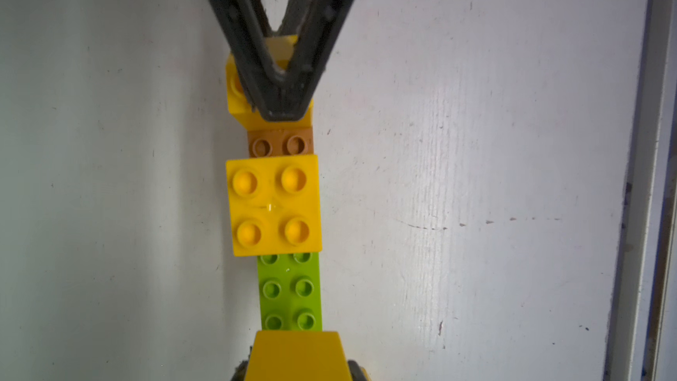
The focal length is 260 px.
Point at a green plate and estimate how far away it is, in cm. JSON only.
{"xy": [291, 293], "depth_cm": 11.4}
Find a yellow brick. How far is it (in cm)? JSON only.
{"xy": [274, 205], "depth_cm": 9.9}
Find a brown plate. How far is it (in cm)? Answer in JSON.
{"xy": [281, 142], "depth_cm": 10.8}
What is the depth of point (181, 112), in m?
0.185
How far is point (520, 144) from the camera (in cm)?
17.9
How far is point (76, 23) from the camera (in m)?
0.183
